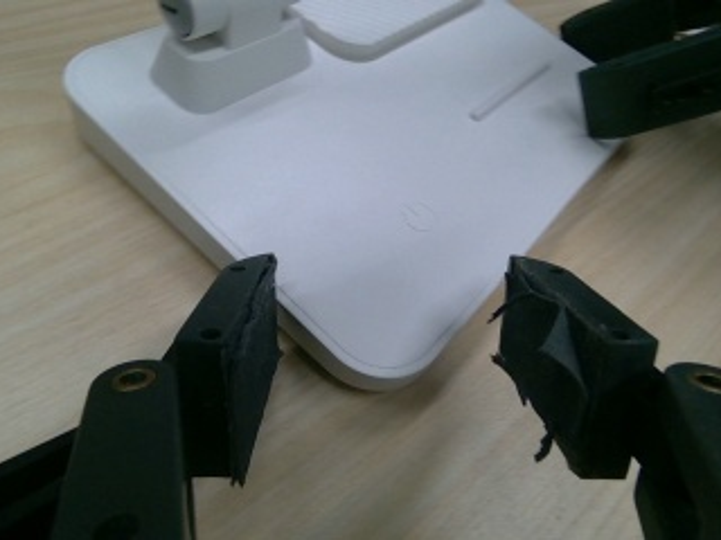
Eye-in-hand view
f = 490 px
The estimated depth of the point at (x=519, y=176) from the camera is 0.14 m.
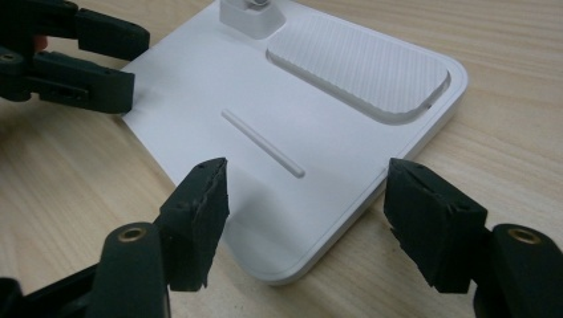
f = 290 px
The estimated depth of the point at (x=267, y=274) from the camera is 0.10 m.
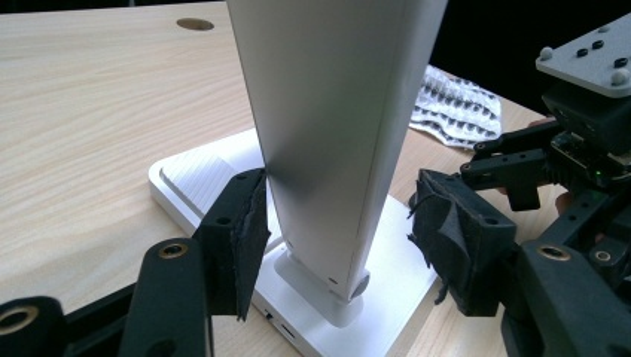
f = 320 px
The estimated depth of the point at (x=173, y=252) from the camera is 0.07 m.
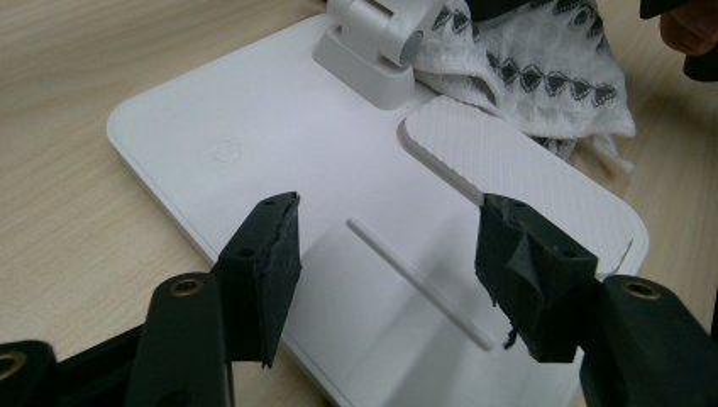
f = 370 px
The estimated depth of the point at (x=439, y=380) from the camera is 0.11 m.
